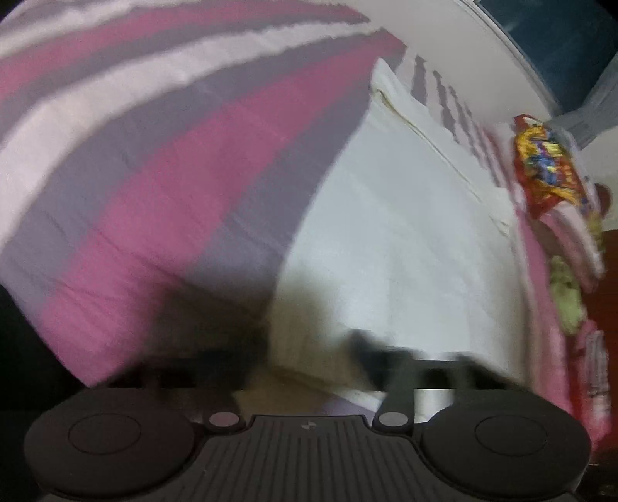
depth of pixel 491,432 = 5 centimetres
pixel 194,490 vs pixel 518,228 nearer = Pixel 194,490
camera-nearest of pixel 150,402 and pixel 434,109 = Pixel 150,402
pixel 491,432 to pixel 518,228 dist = 69 centimetres
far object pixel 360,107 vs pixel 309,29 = Pixel 309,29
